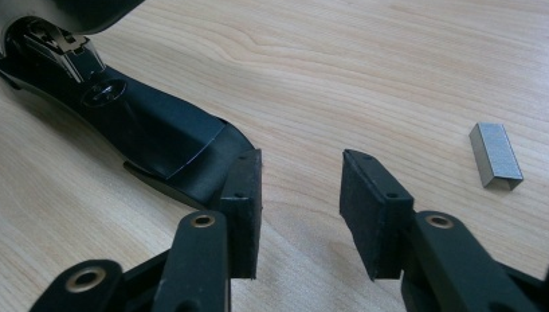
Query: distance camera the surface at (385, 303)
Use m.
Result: About 0.112m.
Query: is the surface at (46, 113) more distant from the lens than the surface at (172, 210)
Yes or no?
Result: yes
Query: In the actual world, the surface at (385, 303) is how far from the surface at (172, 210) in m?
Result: ~0.103m
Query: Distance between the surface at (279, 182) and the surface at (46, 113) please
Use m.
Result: Around 0.167m, point to point.
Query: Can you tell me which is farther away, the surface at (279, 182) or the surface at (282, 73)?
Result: The surface at (282, 73), I'd say.
